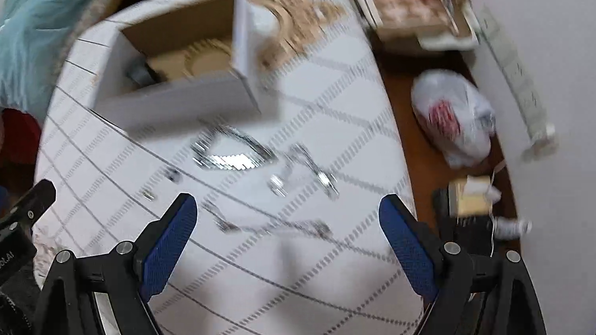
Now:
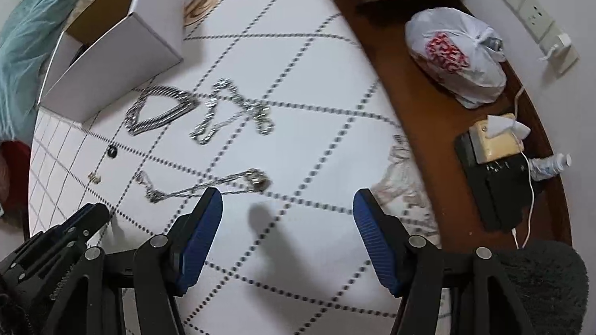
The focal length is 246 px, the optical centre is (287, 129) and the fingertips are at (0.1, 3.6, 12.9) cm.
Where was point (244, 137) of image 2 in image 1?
[315, 197]
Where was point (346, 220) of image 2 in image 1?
[376, 261]
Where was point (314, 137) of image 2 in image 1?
[365, 207]
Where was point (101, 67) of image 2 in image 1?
[179, 102]
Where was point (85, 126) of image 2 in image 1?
[132, 136]
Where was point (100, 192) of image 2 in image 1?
[155, 210]
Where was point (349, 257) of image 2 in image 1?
[376, 283]
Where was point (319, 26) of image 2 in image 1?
[377, 116]
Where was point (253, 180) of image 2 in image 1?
[318, 229]
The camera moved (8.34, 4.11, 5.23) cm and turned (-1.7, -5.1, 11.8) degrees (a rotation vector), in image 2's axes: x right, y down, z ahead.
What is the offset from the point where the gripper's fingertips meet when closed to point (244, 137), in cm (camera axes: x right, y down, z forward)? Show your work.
Match in image 1: (315, 197)
Lens distortion: small
Without the rotation = (315, 197) rotated by (1.7, 5.1, -11.8) degrees = (350, 181)
Disparity in x = 350 - 244 = 106 px
Pixels from centre = 350 - 287 = 63 px
Depth = (focal length · move right - pixels from centre · move ahead) / disparity = (246 · 8.34 - 63 · 5.23) / 106 = (2051.64 - 329.49) / 106 = 1722.15 / 106 = 16.2 cm
Right of the camera = (x - centre x) · depth / focal length = (244 - 287) · 16.2 / 246 = -2.8 cm
Down from the camera = (y - centre y) · depth / focal length = (137 - 129) · 16.2 / 246 = 0.5 cm
From the fingertips = (right, down, depth) - fingertips = (-2.8, 0.5, 16.2) - (0.1, 3.6, 12.9) = (-2.9, -3.1, 3.3) cm
If I closed now, would that point be between the fingertips? no
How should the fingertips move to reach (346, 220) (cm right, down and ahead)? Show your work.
Match in image 1: (376, 261)
Lens distortion: too large to triangulate
Estimated depth ≈ 12.7 cm
Right of the camera ≈ 3.2 cm
Down from the camera ≈ 5.1 cm
From the fingertips = (right, down, depth) - fingertips = (3.2, 5.1, 12.7) - (0.1, 3.6, 12.9) = (3.1, 1.5, -0.2) cm
If I closed now, would that point be between the fingertips? maybe
